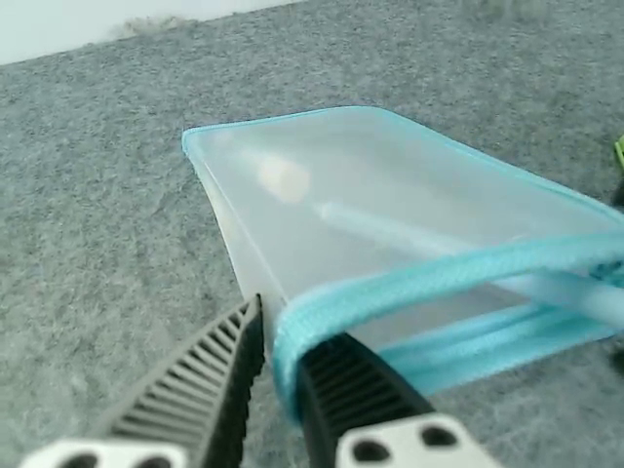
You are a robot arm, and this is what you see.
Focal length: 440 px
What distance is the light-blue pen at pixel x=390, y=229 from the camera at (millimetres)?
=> It's about 210 millimetres away.
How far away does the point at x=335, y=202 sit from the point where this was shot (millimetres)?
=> The depth is 219 millimetres.
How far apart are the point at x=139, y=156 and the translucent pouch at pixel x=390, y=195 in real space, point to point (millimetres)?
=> That's roughly 160 millimetres.
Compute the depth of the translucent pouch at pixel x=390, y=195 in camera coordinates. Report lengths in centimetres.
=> 22.7 centimetres, roughly.
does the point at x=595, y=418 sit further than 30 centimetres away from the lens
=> no
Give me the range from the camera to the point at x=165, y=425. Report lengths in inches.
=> About 3.1 inches.
